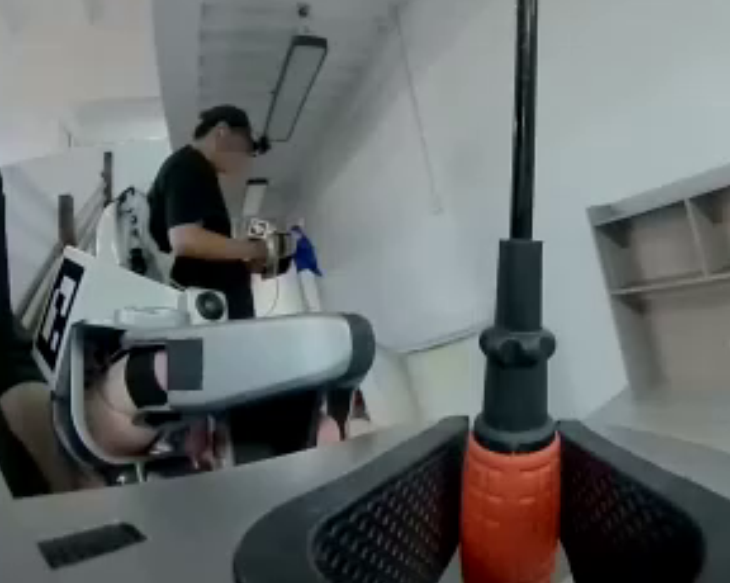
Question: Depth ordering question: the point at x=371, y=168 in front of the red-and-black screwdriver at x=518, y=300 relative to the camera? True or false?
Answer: false

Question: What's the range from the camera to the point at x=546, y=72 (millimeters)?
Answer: 1077 mm

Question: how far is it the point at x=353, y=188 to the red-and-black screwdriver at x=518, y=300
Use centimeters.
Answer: 286.4 cm

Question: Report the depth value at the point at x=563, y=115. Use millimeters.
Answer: 1051 mm

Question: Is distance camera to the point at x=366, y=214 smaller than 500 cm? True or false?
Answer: true

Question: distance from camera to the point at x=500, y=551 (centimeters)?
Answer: 8.8 cm

